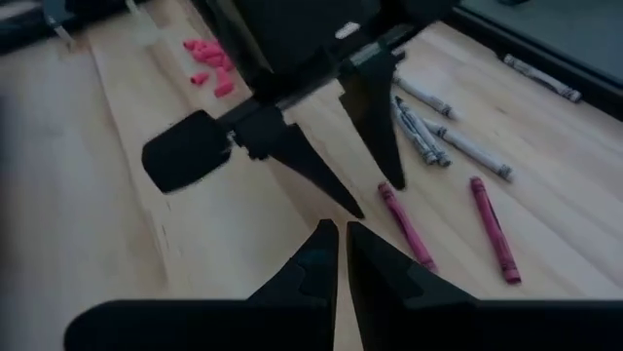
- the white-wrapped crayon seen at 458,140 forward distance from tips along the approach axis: 16.7 cm
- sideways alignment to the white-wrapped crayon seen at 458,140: 11.0 cm to the right
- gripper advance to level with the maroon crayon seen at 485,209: 11.6 cm
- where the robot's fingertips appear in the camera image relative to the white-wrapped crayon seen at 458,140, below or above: below
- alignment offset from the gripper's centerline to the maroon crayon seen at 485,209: 11.5 cm to the right, 4.8 cm down
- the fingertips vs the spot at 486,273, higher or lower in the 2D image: higher
